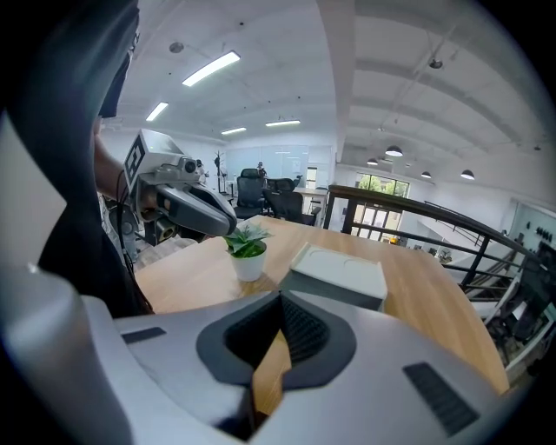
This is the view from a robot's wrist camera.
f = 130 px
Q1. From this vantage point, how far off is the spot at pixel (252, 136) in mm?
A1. approximately 4854 millimeters

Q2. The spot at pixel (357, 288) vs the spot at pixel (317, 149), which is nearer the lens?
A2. the spot at pixel (357, 288)

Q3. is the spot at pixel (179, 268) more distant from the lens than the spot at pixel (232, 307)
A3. yep

